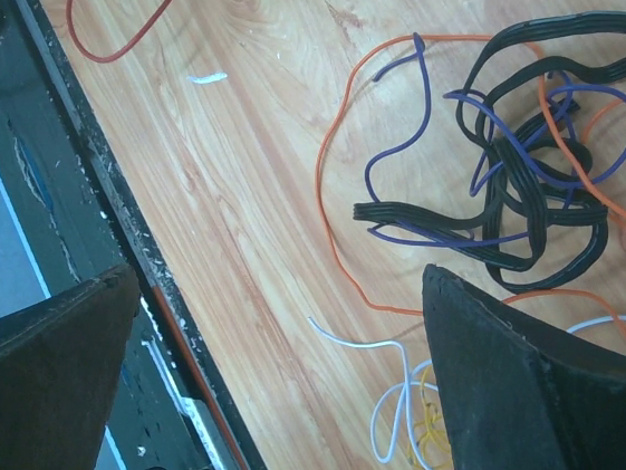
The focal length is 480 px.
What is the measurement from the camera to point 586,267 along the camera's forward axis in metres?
0.170

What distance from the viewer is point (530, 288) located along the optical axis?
18.5cm

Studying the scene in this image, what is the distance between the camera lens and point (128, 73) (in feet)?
1.087

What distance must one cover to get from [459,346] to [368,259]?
0.459 ft

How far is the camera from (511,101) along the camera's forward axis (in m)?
0.204

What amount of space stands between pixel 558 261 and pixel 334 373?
0.135 metres

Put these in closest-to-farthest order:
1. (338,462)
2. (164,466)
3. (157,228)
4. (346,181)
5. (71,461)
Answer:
(71,461) → (346,181) → (338,462) → (157,228) → (164,466)

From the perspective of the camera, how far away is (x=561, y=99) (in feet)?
0.622

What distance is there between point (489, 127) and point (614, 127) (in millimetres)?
46

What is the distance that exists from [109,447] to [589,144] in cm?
42.7

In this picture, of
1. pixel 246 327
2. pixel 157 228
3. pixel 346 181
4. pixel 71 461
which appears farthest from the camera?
pixel 157 228

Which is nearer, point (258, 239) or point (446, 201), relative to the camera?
point (446, 201)

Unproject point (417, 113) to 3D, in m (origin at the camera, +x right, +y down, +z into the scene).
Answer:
(0.049, -0.057, 0.226)

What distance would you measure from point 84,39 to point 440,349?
0.356 m

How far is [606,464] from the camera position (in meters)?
0.063

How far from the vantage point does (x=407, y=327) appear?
0.813 ft

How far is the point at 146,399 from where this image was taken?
375 millimetres

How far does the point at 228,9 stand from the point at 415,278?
18.7 cm

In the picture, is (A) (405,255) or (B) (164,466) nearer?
(A) (405,255)

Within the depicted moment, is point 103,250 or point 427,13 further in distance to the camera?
point 103,250

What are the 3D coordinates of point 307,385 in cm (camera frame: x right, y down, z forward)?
(-0.4, 9.0, 29.0)

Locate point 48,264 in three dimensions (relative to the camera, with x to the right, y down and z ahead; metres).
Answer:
(-0.238, 0.026, 0.420)

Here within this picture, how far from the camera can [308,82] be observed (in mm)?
255
